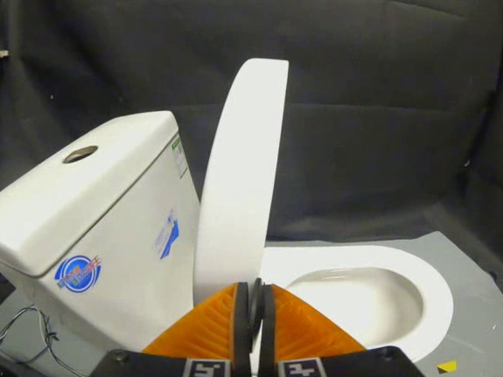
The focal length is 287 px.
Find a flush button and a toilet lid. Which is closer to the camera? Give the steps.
Flush button: at (80, 154), depth ≈ 29.4 cm
Toilet lid: at (241, 178), depth ≈ 14.2 cm
Depths: 14.2 < 29.4
Closer: toilet lid
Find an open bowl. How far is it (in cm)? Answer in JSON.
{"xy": [367, 300], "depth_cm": 47.2}
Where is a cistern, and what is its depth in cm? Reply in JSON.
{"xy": [91, 222], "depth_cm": 21.5}
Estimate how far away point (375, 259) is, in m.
0.472
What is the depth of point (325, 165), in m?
0.901
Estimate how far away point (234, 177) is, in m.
0.142
